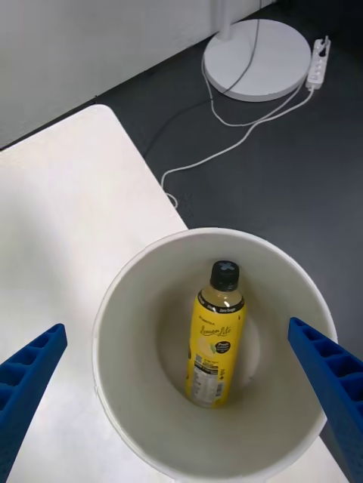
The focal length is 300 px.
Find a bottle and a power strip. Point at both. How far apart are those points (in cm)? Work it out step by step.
Bottle: pixel (213, 335), depth ≈ 33.6 cm
Power strip: pixel (321, 60), depth ≈ 155.7 cm
Offset across the image ≈ 129.8 cm
Depth offset = 155.7 - 33.6 = 122.1 cm
Distance = √(offset across the image² + depth offset²) = √(129.8² + 122.1²) = 178.2 cm
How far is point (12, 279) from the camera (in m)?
0.537
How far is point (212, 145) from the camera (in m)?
1.477
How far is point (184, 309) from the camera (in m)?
0.470
